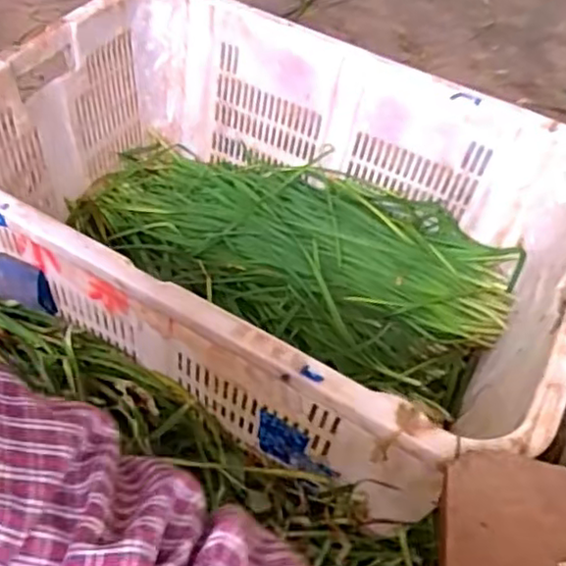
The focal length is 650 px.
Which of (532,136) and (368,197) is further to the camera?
(368,197)

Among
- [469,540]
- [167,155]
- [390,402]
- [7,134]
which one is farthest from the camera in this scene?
[167,155]

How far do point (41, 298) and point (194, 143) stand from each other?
1.405 ft

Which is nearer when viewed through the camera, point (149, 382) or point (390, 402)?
point (390, 402)

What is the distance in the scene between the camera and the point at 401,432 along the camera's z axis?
49.0 centimetres

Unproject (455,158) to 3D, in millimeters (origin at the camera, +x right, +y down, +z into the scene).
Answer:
(219, -159, 843)

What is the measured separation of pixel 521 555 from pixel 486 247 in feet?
1.734

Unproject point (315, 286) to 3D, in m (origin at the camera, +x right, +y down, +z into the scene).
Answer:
(0.042, 0.005, 0.857)

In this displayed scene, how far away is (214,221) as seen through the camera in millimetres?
883

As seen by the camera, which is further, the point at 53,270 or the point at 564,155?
the point at 564,155

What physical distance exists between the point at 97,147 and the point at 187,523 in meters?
0.770

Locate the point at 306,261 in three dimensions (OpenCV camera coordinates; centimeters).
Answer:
(3.0, -2.9, 85.6)

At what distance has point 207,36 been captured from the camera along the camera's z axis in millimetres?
892

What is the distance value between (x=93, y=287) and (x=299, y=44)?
16.87 inches

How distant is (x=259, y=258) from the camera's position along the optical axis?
0.861 meters

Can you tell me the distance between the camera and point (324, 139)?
0.916m

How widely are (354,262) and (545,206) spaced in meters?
0.241

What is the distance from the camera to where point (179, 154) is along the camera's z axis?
101.9cm

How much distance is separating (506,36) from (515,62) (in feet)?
0.366

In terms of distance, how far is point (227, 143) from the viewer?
100.3cm

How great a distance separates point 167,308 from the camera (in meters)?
0.537

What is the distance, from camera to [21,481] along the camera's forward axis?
0.229m

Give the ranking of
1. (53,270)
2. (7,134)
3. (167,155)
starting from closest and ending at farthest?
(53,270), (7,134), (167,155)
